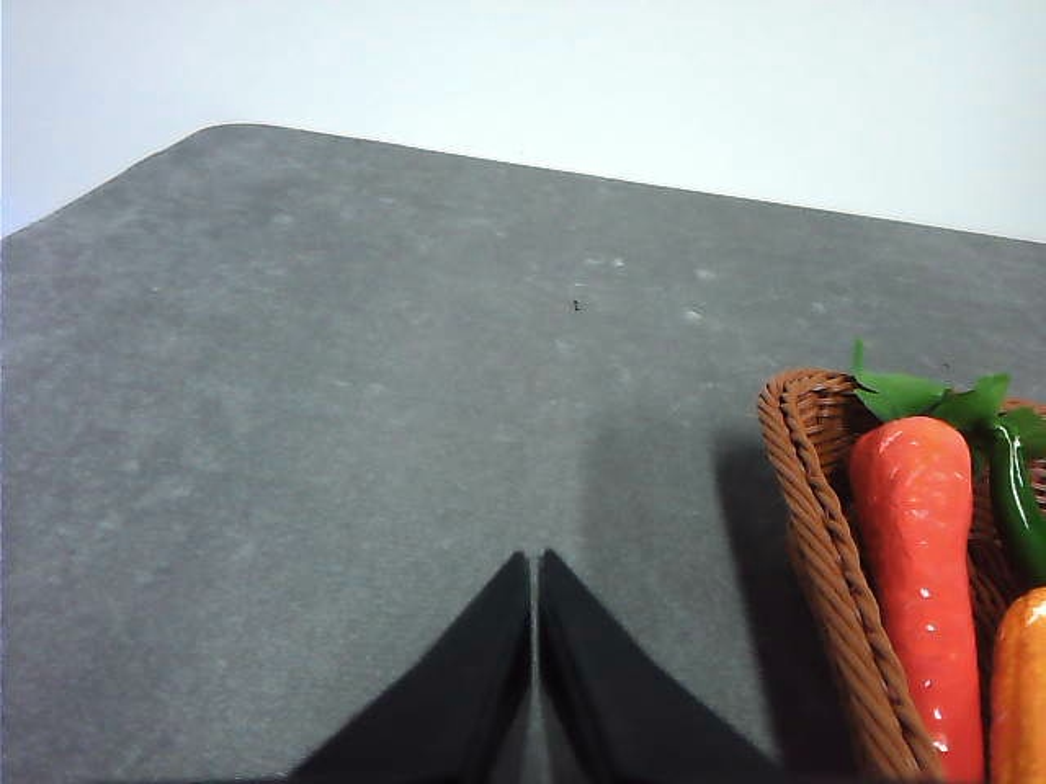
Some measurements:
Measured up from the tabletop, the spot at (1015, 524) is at 42mm.
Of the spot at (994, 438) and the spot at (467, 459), the spot at (994, 438) is higher.
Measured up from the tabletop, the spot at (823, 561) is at 63mm.
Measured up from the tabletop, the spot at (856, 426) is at 53mm.
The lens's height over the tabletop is 214mm.
